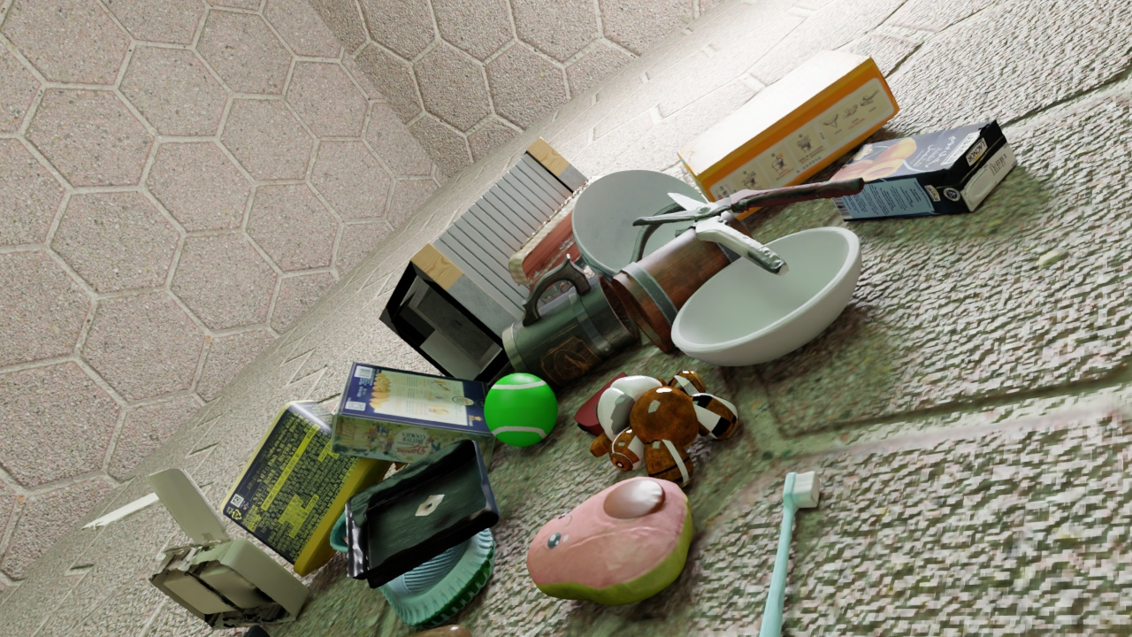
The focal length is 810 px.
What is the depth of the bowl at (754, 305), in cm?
59.8
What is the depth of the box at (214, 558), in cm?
76.8
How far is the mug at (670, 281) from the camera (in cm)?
71.5
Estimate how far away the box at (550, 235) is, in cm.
87.6
